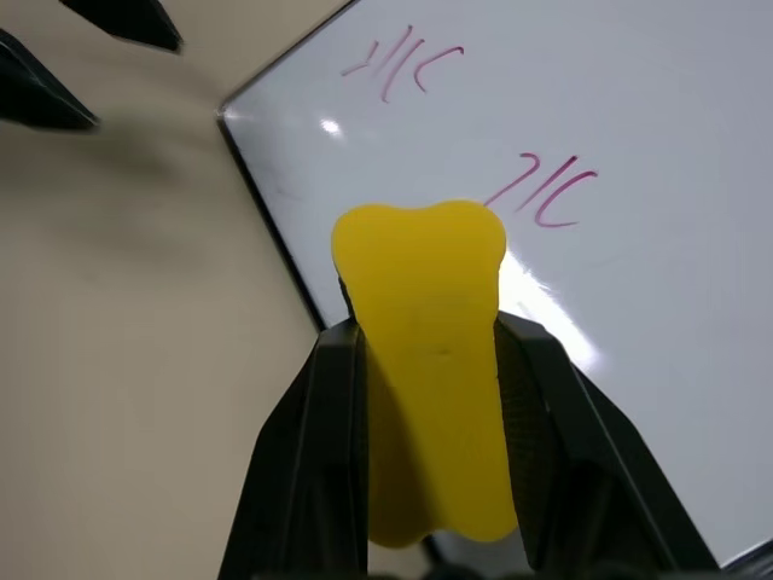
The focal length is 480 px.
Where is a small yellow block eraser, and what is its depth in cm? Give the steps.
Position in the image: (417, 268)
Opposite edges: (417, 209), (432, 530)
Size in the image = sqrt((432 - 417)^2 + (530 - 209)^2) = 321 px
Physical size ≈ 6.3 cm
Distance = focal length * physical size / size in the image = 480 * 6.3 / 321 = 9.4 cm
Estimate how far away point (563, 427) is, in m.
0.065
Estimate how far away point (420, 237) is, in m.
0.101
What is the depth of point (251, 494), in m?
0.061
